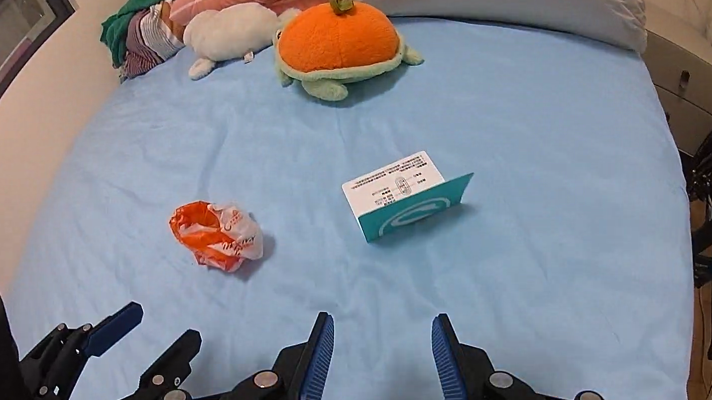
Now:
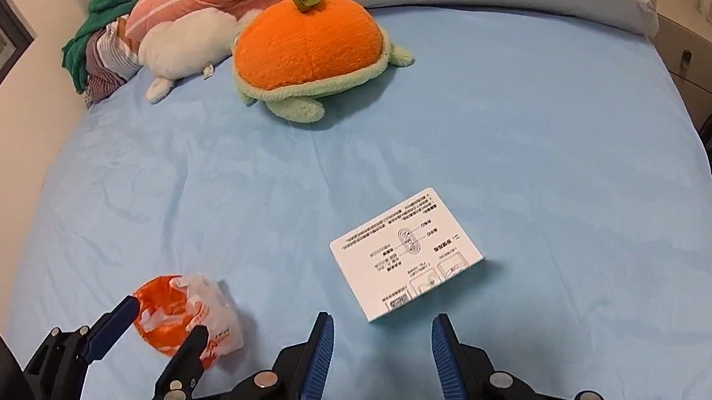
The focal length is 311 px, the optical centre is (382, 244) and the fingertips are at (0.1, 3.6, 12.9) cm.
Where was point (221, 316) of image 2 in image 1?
[249, 225]
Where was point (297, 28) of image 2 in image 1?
[331, 26]
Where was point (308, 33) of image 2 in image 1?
[340, 31]
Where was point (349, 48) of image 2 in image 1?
[371, 45]
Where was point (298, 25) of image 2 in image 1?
[332, 24]
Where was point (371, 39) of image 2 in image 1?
[389, 41]
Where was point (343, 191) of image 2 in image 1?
[356, 151]
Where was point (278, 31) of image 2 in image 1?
[317, 27]
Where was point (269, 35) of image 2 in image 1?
[310, 29]
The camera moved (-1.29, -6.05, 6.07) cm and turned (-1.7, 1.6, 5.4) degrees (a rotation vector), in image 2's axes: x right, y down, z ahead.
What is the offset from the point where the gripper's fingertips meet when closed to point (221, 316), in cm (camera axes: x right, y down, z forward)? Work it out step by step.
In image 1: (249, 225)
Lens distortion: too large to triangulate
Depth ≈ 18.1 cm
Right of the camera ≈ -10.6 cm
Down from the camera ≈ 4.8 cm
Offset = (right, down, depth) - fingertips = (-10.6, 4.8, 18.1) - (0.1, 3.6, 12.9) = (-10.7, 1.2, 5.2) cm
Between the fingers? no
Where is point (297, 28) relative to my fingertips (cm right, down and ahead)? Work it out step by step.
In image 1: (331, 26)
Lens distortion: too large to triangulate
Depth ≈ 22.0 cm
Right of the camera ≈ -7.6 cm
Down from the camera ≈ -19.2 cm
Offset = (right, down, depth) - fingertips = (-7.6, -19.2, 22.0) - (0.1, 3.6, 12.9) = (-7.7, -22.8, 9.1) cm
Between the fingers? no
